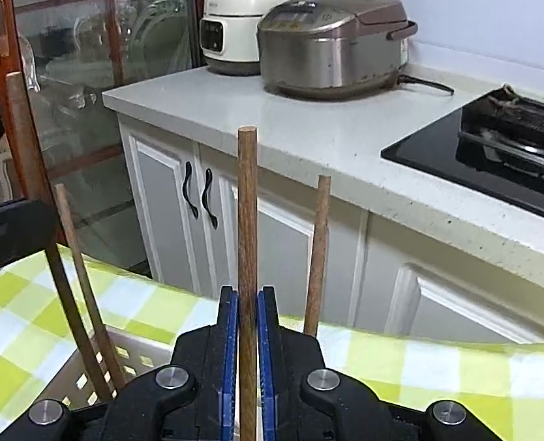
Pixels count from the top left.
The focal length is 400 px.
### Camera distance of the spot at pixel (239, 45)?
The camera is 36.4 in from the spot at pixel (239, 45).

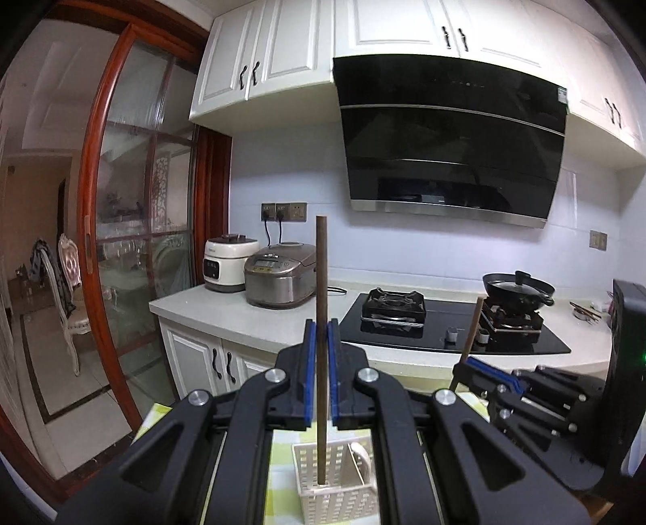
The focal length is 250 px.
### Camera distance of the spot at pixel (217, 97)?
The camera is 33.6 in from the spot at pixel (217, 97).

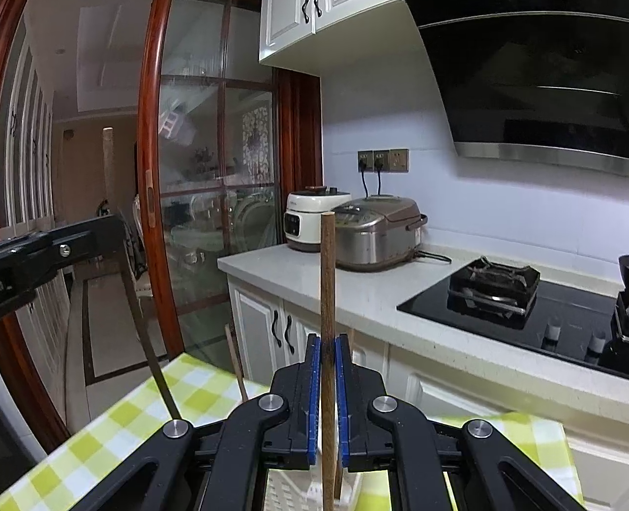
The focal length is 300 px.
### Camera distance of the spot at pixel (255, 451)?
The camera is 2.3 in from the spot at pixel (255, 451).

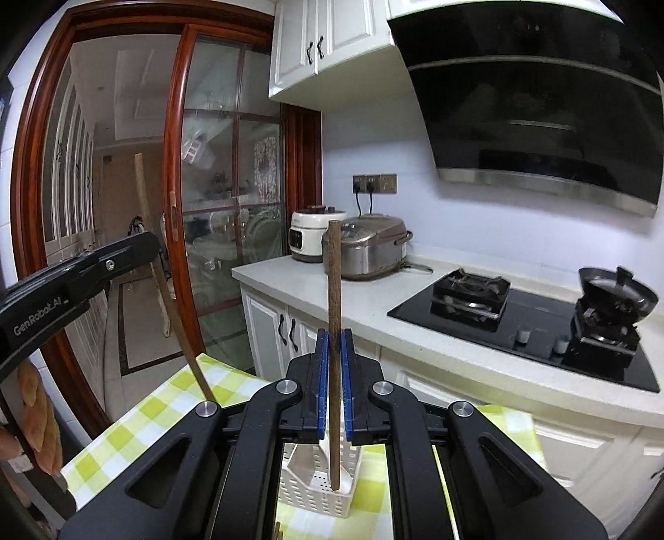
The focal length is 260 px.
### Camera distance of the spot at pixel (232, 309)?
The camera is 52.4 in from the spot at pixel (232, 309).

